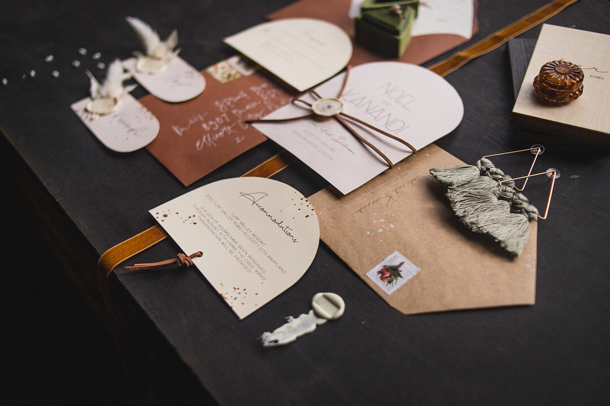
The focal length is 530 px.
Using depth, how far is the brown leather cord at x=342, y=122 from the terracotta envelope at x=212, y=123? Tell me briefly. Close to 12.3 cm.
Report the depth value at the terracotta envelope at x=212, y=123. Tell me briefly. 49.2 cm.
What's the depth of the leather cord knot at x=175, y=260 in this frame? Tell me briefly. Approximately 39.7 cm.
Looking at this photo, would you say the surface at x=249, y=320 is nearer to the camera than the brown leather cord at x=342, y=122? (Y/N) Y
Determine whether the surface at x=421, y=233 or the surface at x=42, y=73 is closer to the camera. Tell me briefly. The surface at x=421, y=233.
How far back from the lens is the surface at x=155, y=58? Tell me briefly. About 56.3 cm.
